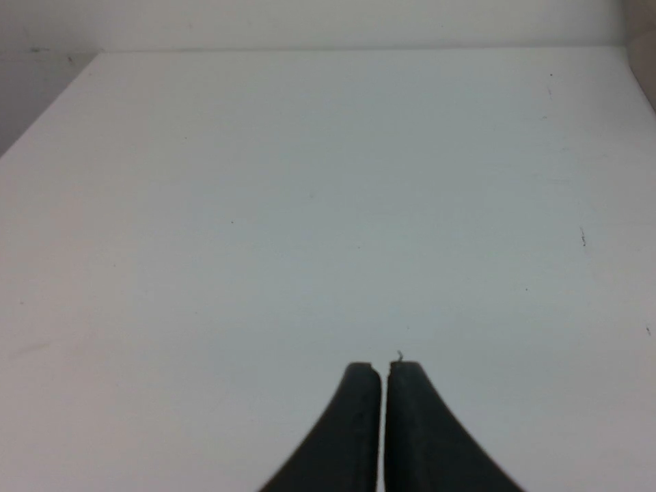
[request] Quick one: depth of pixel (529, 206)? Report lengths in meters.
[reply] About 0.368 m.
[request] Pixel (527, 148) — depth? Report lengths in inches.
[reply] It's 16.3 in away.
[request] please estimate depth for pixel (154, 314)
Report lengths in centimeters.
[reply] That's 32.3 cm.
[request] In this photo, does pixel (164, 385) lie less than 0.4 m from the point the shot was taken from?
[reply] yep
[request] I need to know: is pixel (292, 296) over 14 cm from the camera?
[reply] yep
